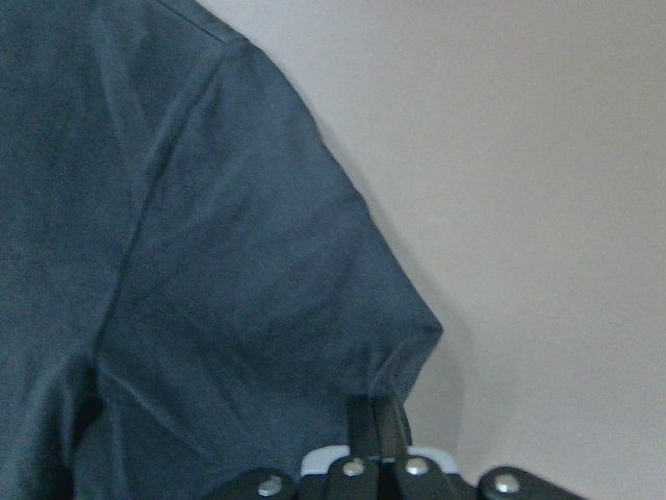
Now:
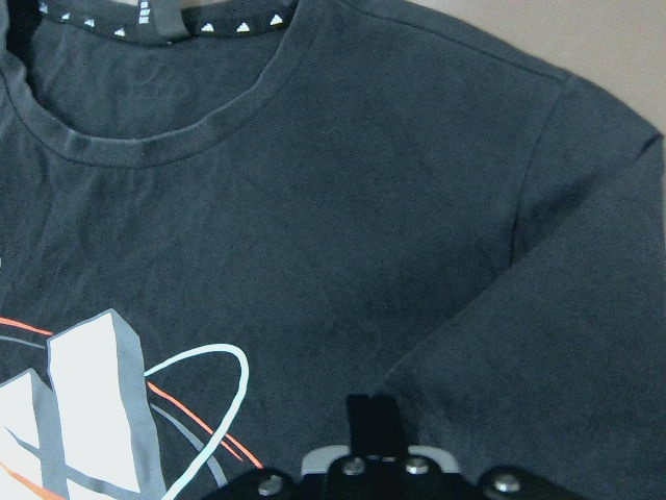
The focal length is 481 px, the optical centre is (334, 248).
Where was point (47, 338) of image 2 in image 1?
out of view
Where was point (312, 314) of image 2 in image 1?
out of view
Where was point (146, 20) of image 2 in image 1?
out of view
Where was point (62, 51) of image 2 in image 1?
out of view
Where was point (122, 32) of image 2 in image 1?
out of view
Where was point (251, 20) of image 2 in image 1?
out of view
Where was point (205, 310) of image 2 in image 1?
out of view
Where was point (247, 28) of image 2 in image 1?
out of view
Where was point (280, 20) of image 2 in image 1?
out of view
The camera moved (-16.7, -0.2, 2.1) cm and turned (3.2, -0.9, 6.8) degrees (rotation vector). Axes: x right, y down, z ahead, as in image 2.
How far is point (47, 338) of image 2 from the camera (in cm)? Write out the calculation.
In image 1: out of view, so can't triangulate
Depth ≈ 22.6 cm
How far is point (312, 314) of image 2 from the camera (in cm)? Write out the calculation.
In image 1: out of view, so can't triangulate
Depth ≈ 21.1 cm
